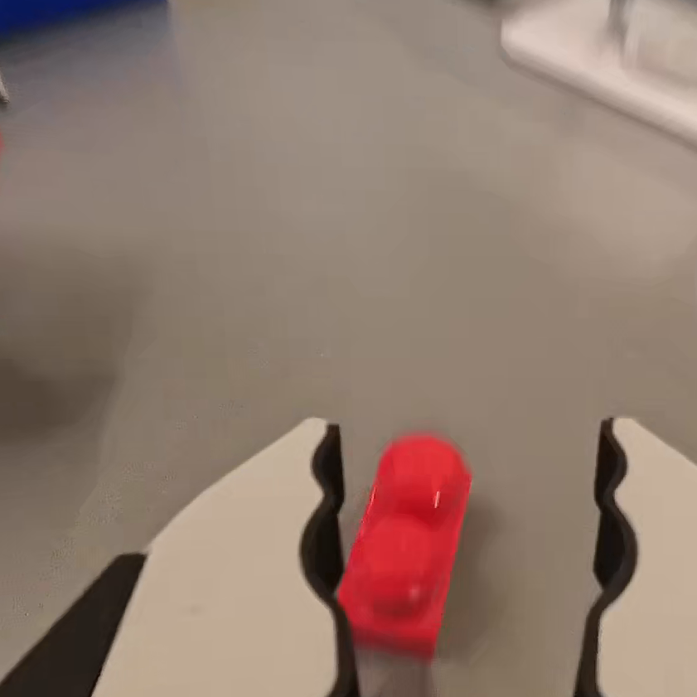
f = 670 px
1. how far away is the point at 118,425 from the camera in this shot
About 26.1 centimetres
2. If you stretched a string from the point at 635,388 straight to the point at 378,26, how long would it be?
About 34.6 centimetres
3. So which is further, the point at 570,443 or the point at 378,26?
The point at 378,26
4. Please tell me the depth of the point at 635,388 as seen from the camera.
About 27.1 centimetres
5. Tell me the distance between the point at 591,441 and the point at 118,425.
About 17.8 centimetres
